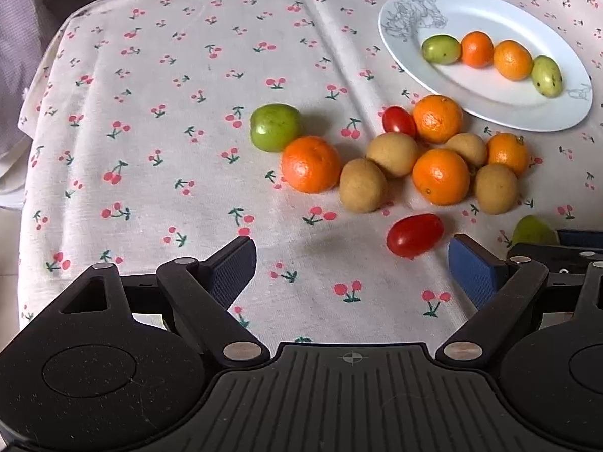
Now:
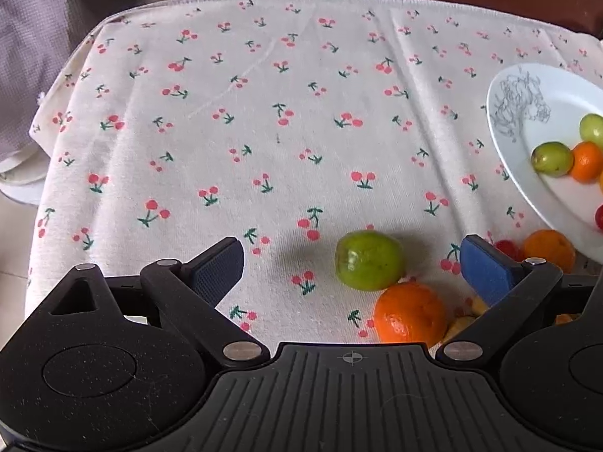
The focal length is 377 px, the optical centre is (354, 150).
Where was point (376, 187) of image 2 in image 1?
[286, 87]
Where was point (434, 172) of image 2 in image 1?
[335, 72]
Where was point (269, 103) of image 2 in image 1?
[202, 45]
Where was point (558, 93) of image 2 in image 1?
[456, 7]
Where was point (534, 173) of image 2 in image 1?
[428, 64]
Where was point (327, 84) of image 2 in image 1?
[247, 26]
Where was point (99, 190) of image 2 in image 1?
[77, 125]
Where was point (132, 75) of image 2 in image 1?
[97, 47]
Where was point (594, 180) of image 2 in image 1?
[488, 64]
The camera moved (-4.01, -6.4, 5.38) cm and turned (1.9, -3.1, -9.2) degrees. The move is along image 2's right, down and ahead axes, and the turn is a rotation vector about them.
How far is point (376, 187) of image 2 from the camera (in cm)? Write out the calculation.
Match in image 1: (286, 87)
Lens distortion: small
With the camera's turn undone = (286, 87) rotated by (-1.9, 3.1, 9.2) degrees = (317, 92)
Disparity in y = 92 - 187 = -95 px
Pixels from centre = 92 - 150 = -58 px
Depth = (focal length * move down - pixels from centre * move ahead) / disparity = (377 * (-6.4) - (-58) * 5.38) / (-95) = (-2412.8 - (-312.04)) / (-95) = -2100.76 / (-95) = 22.1 cm
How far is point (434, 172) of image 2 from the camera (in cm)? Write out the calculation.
Match in image 1: (335, 72)
Lens distortion: small
With the camera's turn undone = (335, 72) rotated by (-1.9, 3.1, 9.2) degrees = (367, 85)
Disparity in y = 85 - 172 = -87 px
Pixels from centre = 85 - 150 = -65 px
Depth = (focal length * move down - pixels from centre * move ahead) / disparity = (377 * (-6.4) - (-65) * 5.38) / (-87) = (-2412.8 - (-349.7)) / (-87) = -2063.1 / (-87) = 23.7 cm
